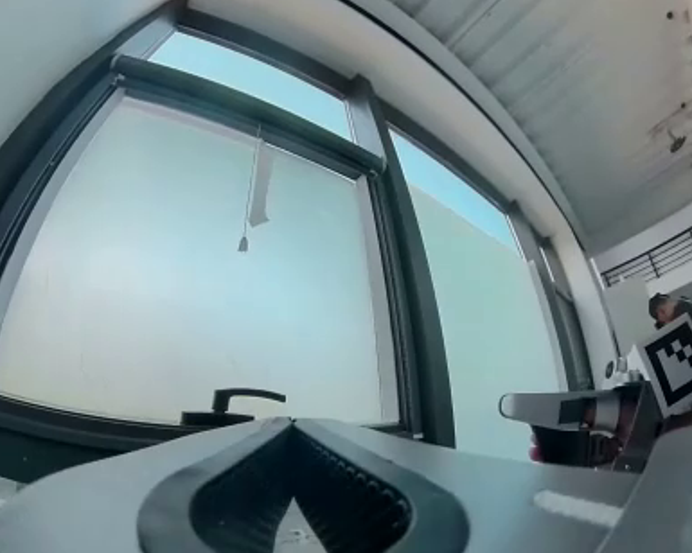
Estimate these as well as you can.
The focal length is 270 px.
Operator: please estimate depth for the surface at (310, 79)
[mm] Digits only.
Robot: 1115
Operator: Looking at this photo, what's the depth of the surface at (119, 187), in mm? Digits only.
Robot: 403
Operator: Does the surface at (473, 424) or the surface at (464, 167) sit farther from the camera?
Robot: surface at (464, 167)
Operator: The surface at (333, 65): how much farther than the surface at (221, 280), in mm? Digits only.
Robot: 646
